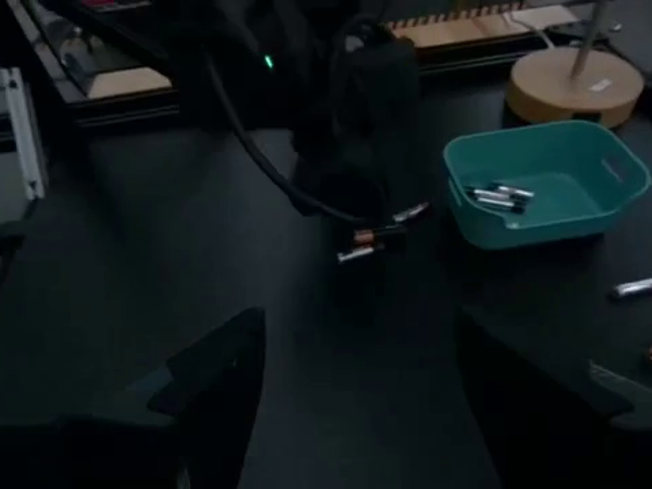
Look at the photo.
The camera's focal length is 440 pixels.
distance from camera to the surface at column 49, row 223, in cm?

That's 47.9 cm.

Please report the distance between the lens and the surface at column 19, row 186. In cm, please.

Approximately 52.8 cm.

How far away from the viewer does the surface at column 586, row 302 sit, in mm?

363 mm or so.

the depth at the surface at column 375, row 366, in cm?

Roughly 34.1 cm from the viewpoint.

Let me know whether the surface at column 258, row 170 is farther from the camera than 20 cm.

yep

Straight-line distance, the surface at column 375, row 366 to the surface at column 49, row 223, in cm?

Roughly 38.8 cm.

